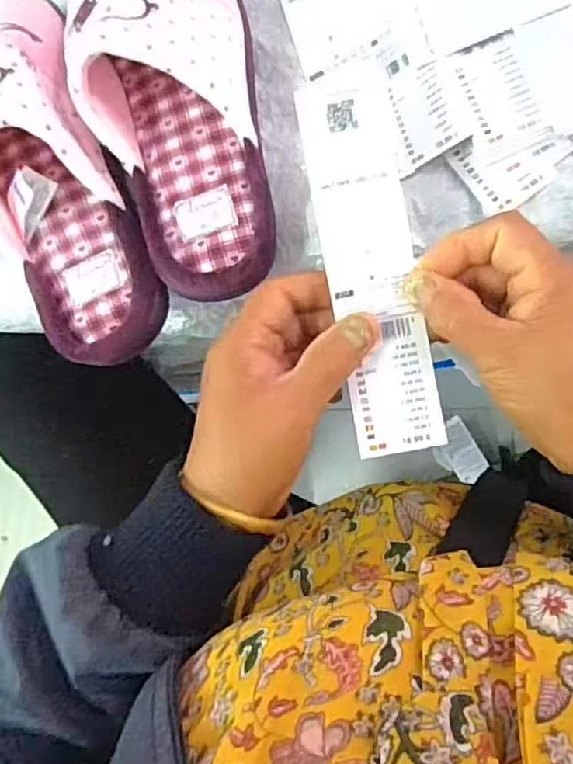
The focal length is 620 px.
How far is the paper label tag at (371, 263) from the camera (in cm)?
31.6
